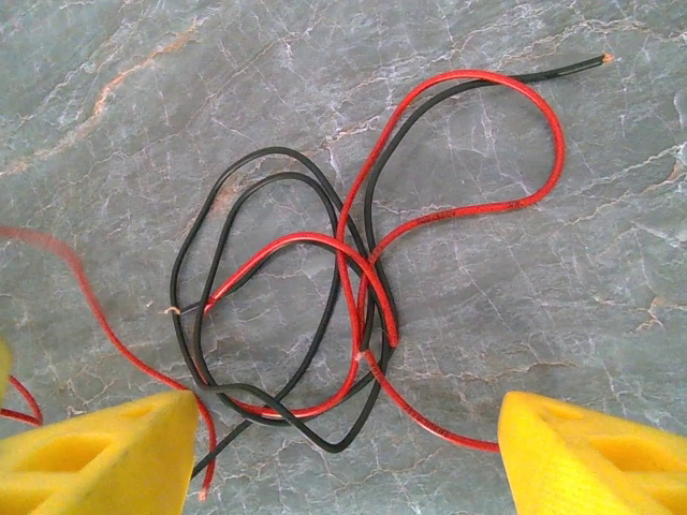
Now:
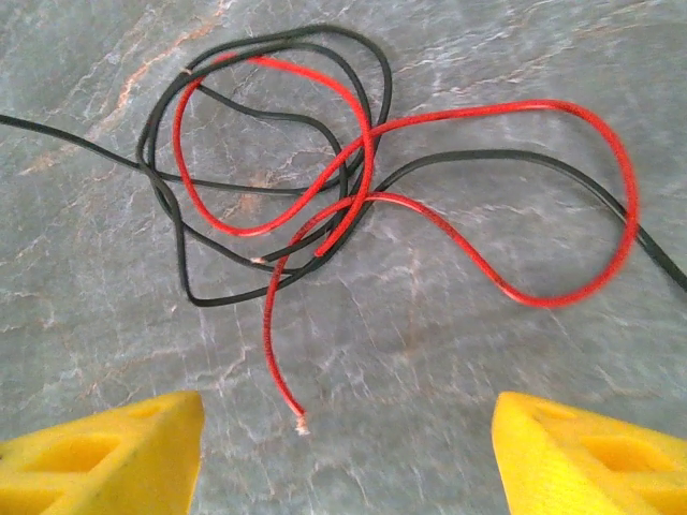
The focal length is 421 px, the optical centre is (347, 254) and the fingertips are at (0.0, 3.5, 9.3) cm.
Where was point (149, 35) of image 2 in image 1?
[125, 47]
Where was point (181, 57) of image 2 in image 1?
[156, 69]
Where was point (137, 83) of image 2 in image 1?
[113, 91]
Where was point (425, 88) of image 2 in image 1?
[380, 102]
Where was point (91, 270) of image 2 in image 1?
[66, 270]
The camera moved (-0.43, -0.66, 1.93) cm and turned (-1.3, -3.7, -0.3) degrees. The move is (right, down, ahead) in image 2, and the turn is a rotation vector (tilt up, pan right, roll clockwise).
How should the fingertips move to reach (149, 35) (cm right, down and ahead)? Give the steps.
Same point in image 1: (125, 47)
Lens distortion: small
Corrected for the turn = (125, 47) rotated by (1.3, 3.7, 0.3) degrees = (157, 41)
Parallax in x = 157 - 149 = 8 px, too small to triangulate
Estimated depth ≈ 23.7 cm
Right of the camera ≈ -11.3 cm
Down from the camera ≈ -12.4 cm
From the fingertips = (right, down, depth) - fingertips = (-11.3, -12.4, 23.7) - (0.0, 3.5, 9.3) = (-11.3, -15.9, 14.4) cm
If I closed now, would that point be between the fingertips? no
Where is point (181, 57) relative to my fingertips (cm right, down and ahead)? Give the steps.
Same point in image 1: (156, 69)
Lens distortion: small
Corrected for the turn = (156, 69) rotated by (1.3, 3.7, 0.3) degrees = (187, 62)
Parallax in x = 187 - 181 = 6 px, too small to triangulate
Estimated depth ≈ 22.6 cm
Right of the camera ≈ -9.0 cm
Down from the camera ≈ -10.7 cm
From the fingertips = (right, down, depth) - fingertips = (-9.0, -10.7, 22.6) - (0.0, 3.5, 9.3) = (-9.0, -14.2, 13.3) cm
If I closed now, would that point be between the fingertips? no
